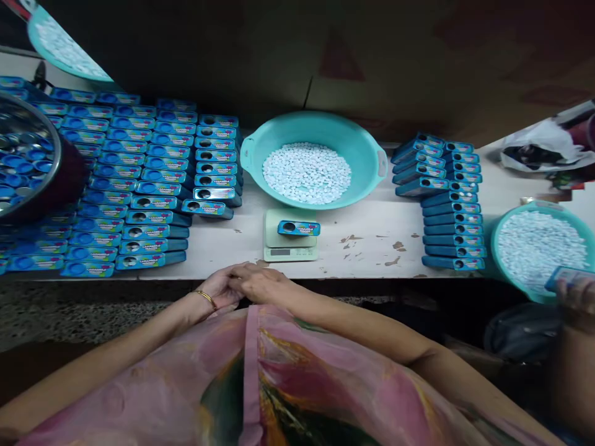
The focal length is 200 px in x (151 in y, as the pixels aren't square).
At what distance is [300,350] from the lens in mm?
158

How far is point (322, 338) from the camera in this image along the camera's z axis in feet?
0.60

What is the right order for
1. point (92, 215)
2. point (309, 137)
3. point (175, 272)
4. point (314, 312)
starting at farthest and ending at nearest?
point (309, 137) → point (175, 272) → point (92, 215) → point (314, 312)

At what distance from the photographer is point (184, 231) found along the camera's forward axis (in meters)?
0.47

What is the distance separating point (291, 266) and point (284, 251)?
0.07 m

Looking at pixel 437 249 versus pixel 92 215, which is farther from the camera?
pixel 437 249

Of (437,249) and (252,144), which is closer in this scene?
(252,144)

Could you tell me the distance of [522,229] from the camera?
1.607 feet

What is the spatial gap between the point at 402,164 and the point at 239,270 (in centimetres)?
55.9

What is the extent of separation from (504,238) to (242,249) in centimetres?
65.2

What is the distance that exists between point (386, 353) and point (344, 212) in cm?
39.3

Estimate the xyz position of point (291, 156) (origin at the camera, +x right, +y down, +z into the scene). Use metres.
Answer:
(-0.016, -0.246, 0.534)

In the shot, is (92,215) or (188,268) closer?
(92,215)

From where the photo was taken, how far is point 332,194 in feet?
1.76

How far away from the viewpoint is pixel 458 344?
634 millimetres

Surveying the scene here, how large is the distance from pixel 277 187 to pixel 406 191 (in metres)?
0.36

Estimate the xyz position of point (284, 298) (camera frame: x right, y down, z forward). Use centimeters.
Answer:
(-1.9, 14.5, 28.6)

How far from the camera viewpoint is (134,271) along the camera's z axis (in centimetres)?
46.4

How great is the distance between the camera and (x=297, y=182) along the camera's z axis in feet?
1.73

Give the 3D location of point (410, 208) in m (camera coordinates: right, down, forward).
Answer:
(0.336, -0.057, 0.579)

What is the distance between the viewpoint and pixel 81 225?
387 mm

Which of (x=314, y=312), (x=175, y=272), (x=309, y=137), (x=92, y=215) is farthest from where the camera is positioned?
(x=309, y=137)

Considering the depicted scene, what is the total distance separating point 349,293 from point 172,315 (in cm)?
122.3
